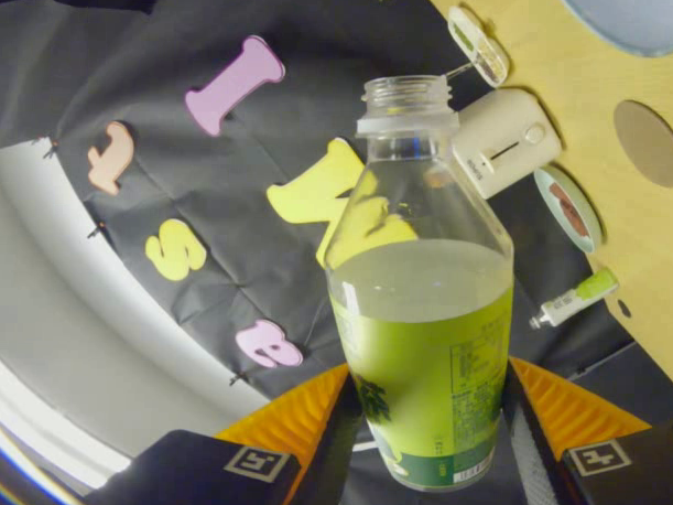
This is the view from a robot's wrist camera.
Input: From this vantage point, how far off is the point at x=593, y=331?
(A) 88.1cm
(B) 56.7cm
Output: A
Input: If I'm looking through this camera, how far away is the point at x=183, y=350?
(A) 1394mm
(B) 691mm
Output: A
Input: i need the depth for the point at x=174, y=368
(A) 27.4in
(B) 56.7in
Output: B
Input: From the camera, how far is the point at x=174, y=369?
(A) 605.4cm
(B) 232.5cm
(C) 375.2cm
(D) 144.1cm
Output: D
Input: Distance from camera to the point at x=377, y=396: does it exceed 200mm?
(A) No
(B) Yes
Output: A
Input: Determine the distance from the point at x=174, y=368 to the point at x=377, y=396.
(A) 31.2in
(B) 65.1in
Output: B
